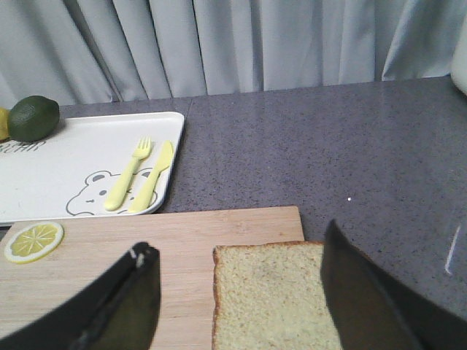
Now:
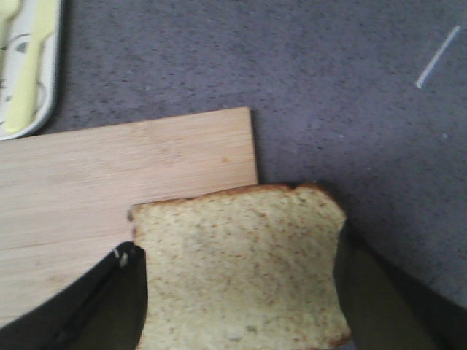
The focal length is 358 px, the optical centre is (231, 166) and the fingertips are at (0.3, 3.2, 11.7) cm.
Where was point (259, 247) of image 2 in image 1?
[309, 277]
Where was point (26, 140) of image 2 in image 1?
[143, 216]
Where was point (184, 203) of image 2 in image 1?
[253, 247]
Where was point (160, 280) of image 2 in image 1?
[234, 292]
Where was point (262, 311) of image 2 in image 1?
[313, 319]
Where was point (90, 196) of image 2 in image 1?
[184, 248]
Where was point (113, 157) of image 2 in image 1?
[201, 228]
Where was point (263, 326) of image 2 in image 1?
[315, 329]
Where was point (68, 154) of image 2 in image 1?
[170, 224]
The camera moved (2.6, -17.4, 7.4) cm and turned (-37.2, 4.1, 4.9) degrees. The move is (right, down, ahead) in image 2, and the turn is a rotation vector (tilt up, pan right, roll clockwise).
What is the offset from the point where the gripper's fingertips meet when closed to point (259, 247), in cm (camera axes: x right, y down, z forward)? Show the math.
In image 1: (309, 277)
Lens distortion: small
Without the rotation = (309, 277) rotated by (37.2, -4.1, -4.9) degrees = (282, 30)
Disparity in y = 30 - 247 = -217 px
Pixels from centre = 30 - 166 = -136 px
Depth = (focal length × move down - pixels from centre × move ahead) / disparity = (358 × (-17.4) - (-136) × 7.4) / (-217) = (-6229.2 - (-1006.4)) / (-217) = -5222.8 / (-217) = 24.1 cm
Right of the camera = (x - centre x) × depth / focal length = (259 - 231) × 24.1 / 358 = 1.9 cm
Down from the camera = (y - centre y) × depth / focal length = (247 - 166) × 24.1 / 358 = 5.5 cm
From the fingertips = (right, down, depth) - fingertips = (1.9, 5.5, 24.1) - (0.3, 3.2, 11.7) = (1.6, 2.3, 12.4) cm
Would the fingertips close on that exact spot? no
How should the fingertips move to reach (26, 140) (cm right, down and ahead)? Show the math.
In image 1: (143, 216)
Lens distortion: small
Without the rotation = (143, 216) rotated by (37.2, -4.1, -4.9) degrees = (95, -25)
Disparity in y = -25 - 140 = -165 px
Pixels from centre = -25 - 166 = -191 px
Depth = (focal length × move down - pixels from centre × move ahead) / disparity = (358 × (-17.4) - (-191) × 7.4) / (-165) = (-6229.2 - (-1413.4)) / (-165) = -4815.8 / (-165) = 29.2 cm
Right of the camera ≈ -16.5 cm
Down from the camera ≈ -2.1 cm
From the fingertips = (right, down, depth) - fingertips = (-16.5, -2.1, 29.2) - (0.3, 3.2, 11.7) = (-16.8, -5.3, 17.5) cm
Would the fingertips close on that exact spot? no
